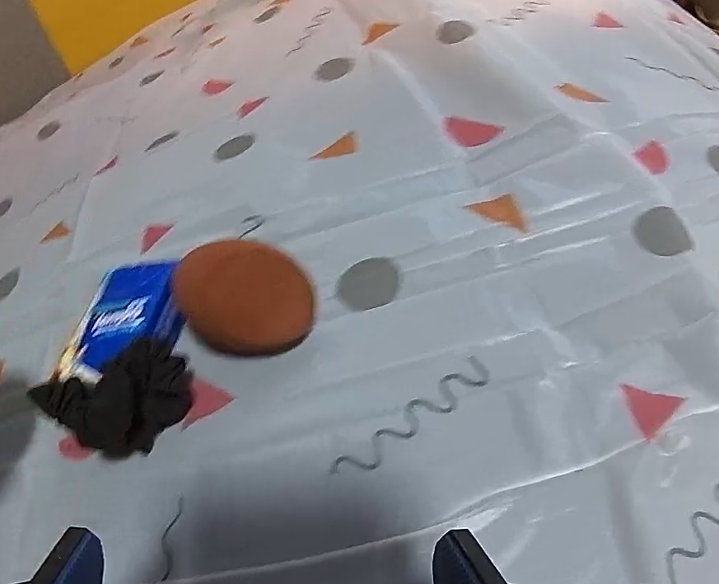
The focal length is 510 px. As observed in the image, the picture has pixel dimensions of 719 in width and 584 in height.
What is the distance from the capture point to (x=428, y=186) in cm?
26.3

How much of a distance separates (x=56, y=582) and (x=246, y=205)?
24.4 cm

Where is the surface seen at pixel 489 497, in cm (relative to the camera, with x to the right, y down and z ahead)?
(4.6, 6.7, 15.8)

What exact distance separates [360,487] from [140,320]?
0.126m

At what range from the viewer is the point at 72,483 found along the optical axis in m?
0.195

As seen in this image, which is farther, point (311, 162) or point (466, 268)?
point (311, 162)

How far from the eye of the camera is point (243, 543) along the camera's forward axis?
0.165 metres

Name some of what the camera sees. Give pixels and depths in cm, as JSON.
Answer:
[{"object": "scrunchie", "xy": [123, 397], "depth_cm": 19.9}]

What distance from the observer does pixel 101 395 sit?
0.190m

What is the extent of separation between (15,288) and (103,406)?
0.631 feet

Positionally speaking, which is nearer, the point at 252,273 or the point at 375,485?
the point at 375,485

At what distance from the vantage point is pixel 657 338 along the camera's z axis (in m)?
0.179

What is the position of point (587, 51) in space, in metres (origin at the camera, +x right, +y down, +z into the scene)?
(0.167, -0.176, 0.307)

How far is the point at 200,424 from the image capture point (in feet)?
0.665

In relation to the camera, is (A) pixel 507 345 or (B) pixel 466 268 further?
(B) pixel 466 268

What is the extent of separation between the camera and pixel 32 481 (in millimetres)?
200

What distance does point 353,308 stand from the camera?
224 mm

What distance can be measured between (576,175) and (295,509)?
0.207 metres
